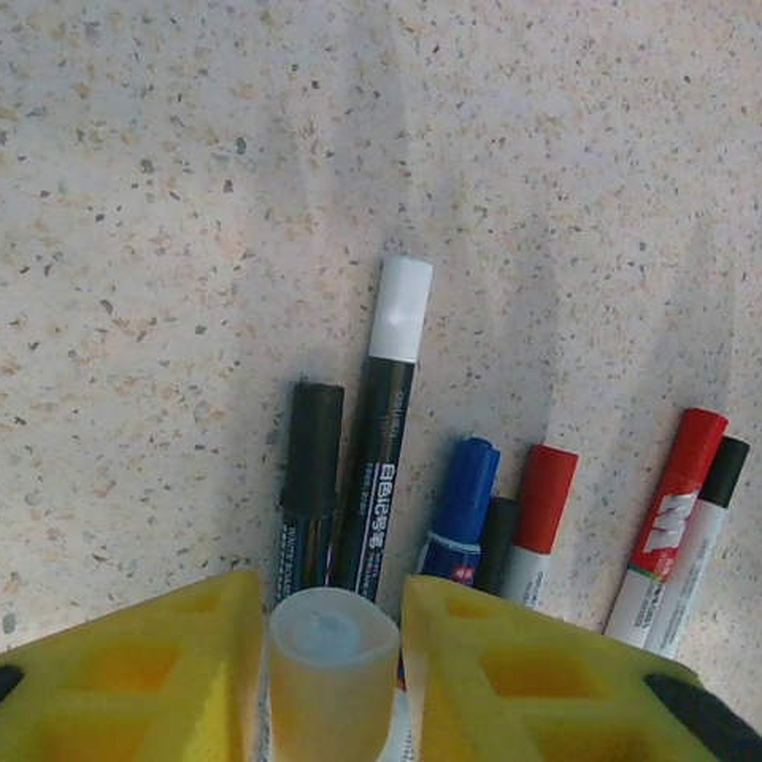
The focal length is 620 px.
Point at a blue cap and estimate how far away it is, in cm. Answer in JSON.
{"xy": [461, 511], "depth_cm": 20.4}
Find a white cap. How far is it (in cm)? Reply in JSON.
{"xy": [405, 284], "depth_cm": 18.4}
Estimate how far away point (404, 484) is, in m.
0.21
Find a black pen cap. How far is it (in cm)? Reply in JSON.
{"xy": [316, 411], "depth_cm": 17.8}
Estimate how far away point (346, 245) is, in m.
0.19
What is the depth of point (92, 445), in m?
0.16
